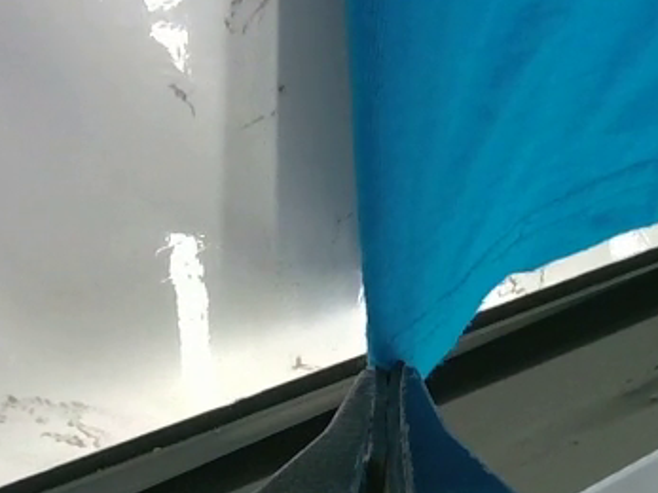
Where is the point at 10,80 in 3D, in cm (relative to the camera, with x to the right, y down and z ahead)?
(-4.3, -2.2, 10.6)

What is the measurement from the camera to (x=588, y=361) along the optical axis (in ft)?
0.824

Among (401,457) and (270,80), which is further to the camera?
(270,80)

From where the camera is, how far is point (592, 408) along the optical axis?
27.8 centimetres

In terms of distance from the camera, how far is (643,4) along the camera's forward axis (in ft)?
0.517

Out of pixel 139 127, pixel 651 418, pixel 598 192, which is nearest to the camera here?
pixel 139 127

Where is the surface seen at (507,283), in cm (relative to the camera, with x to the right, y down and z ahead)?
(4.8, 1.0, 19.7)

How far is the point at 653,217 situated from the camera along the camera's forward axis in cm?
20.4

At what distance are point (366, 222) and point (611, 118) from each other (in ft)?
0.241

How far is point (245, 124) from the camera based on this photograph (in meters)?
0.129

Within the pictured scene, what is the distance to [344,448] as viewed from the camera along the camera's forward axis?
0.331 feet

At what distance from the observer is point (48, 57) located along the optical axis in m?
0.107

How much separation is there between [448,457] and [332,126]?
0.218 ft

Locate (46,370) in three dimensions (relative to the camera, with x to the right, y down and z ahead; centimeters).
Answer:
(-5.2, 2.3, 14.1)

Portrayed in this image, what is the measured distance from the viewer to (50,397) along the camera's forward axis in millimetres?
145

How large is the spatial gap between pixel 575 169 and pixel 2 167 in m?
0.128

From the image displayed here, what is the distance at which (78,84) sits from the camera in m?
0.111

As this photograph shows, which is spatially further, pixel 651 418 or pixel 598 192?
pixel 651 418

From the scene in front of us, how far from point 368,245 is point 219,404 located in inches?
2.19

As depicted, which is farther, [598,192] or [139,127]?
[598,192]

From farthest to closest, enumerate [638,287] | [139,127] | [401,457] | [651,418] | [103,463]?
[651,418]
[638,287]
[103,463]
[139,127]
[401,457]

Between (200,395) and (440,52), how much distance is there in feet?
0.293

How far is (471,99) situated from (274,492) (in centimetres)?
8.9
